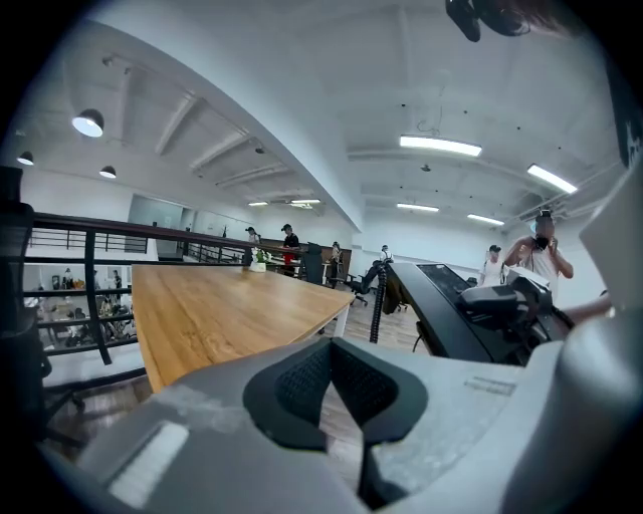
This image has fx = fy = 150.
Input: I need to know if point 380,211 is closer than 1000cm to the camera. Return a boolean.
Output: True
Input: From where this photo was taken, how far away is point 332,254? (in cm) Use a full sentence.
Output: Along the camera's viewing axis, point 332,254 is 522.3cm out.
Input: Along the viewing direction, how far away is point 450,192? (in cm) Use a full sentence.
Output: In this image, the depth of point 450,192 is roughly 339.4cm.
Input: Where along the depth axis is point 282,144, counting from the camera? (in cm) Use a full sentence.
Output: From the lens, point 282,144 is about 139.1cm away.
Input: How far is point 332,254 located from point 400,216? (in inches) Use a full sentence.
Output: Point 400,216 lies at a distance from point 332,254 of about 108.7in.
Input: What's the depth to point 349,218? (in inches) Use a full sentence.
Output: In this image, the depth of point 349,218 is roughly 156.2in.
